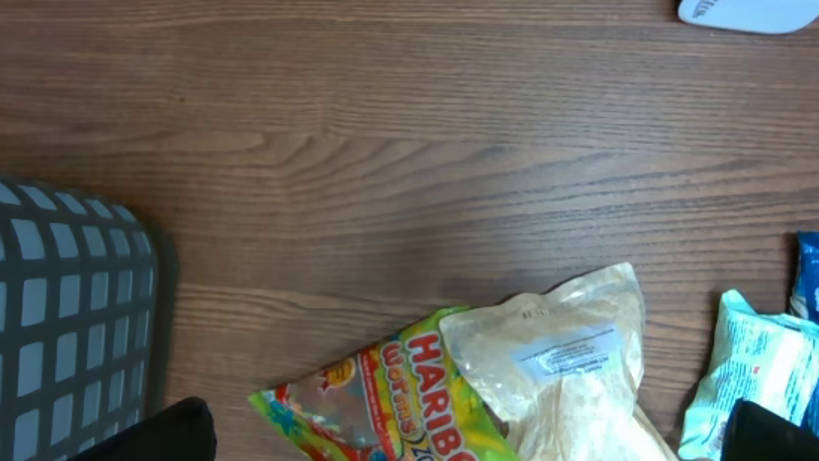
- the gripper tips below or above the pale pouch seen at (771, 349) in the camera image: below
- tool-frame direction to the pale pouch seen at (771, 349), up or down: down
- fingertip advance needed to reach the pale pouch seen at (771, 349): 19.2 centimetres
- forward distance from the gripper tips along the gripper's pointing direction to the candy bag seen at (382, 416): 17.8 centimetres
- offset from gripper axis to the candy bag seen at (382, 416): 5.5 centimetres left, 17.0 centimetres down
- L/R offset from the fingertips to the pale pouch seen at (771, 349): 20.5 centimetres right
